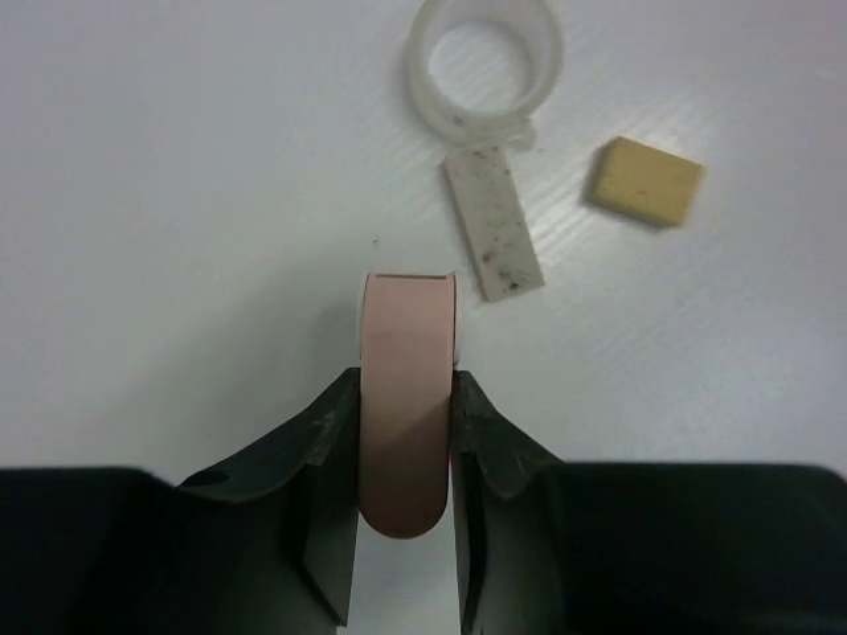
How long is the small tan block @ 649,184 from one end to the other? Tell me briefly.
I'd guess 1.3 inches.
How wide is the small tan block @ 649,184 from the gripper's point of view? Tell me briefly.
Around 0.9 inches across.
In terms of depth, which comes first from the camera: the strip @ 406,311 or the small tan block @ 649,184? Tell me briefly.
The strip, it seems.
